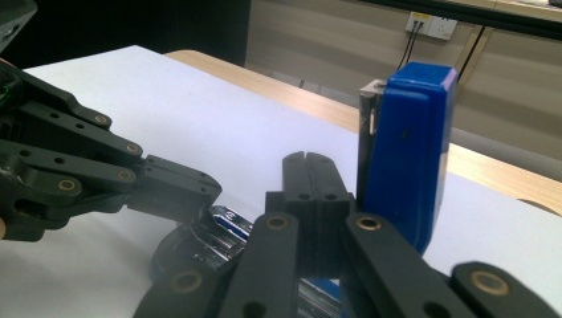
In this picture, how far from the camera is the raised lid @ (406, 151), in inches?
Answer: 2.7 inches
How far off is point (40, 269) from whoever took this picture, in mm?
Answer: 155 millimetres
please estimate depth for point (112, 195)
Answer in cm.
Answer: 11.9 centimetres
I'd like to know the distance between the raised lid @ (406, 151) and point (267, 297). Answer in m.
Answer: 0.045 metres
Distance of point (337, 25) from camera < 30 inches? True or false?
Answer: false
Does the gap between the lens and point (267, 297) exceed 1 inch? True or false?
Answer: true
